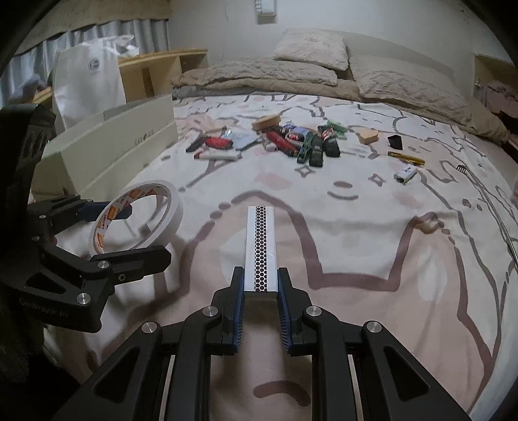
Question: What's the grasp width for the honeycomb strip? Measure in cm. Digits only.
Answer: 1.9

Question: Estimate the real-world distance between the gold stick near (x=406, y=158) and the honeycomb strip near (x=261, y=246). Measure in cm. Digits only.
Answer: 33.9

Question: I'd like to know which is nearer the camera: the honeycomb strip or the gold stick.
Answer: honeycomb strip

